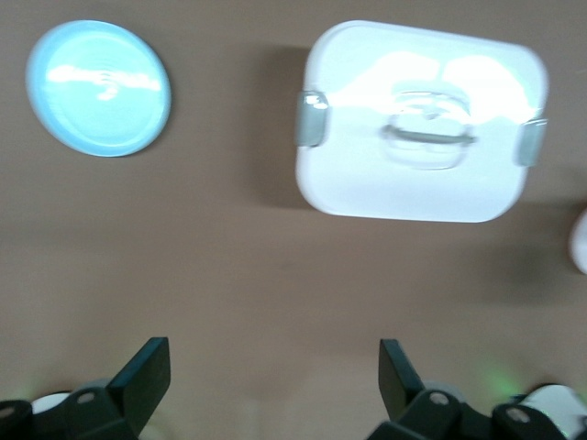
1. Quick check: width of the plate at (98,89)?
Roughly 19.2 cm.
